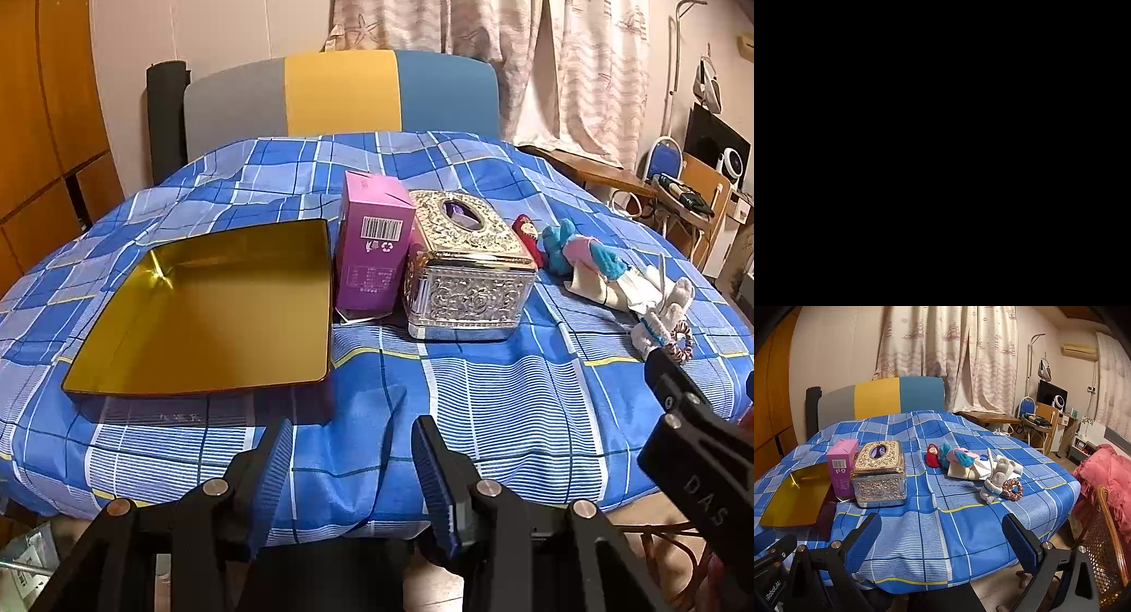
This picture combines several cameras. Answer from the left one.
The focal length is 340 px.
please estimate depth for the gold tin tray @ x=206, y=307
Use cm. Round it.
roughly 37 cm

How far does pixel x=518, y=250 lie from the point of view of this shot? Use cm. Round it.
roughly 29 cm

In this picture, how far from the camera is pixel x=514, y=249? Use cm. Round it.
roughly 29 cm

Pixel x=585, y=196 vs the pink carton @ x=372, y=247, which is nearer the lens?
the pink carton @ x=372, y=247

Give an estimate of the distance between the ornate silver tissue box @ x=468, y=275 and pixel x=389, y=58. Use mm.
roughly 1051 mm

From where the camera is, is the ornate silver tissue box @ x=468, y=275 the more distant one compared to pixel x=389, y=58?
no

